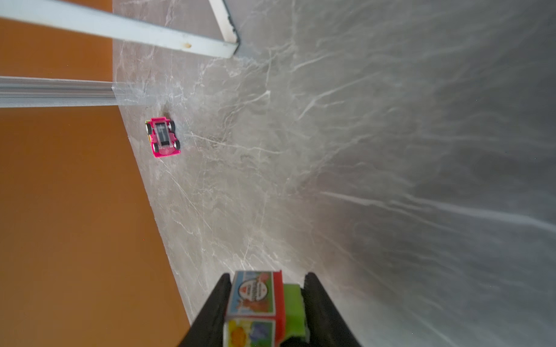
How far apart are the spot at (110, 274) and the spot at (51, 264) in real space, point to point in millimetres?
97mm
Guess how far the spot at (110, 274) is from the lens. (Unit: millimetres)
411mm
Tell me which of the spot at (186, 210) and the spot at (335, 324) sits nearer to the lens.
The spot at (335, 324)
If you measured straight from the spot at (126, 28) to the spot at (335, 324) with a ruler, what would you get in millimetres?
146mm
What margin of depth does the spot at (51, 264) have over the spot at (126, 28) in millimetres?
275mm
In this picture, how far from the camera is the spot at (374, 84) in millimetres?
86mm
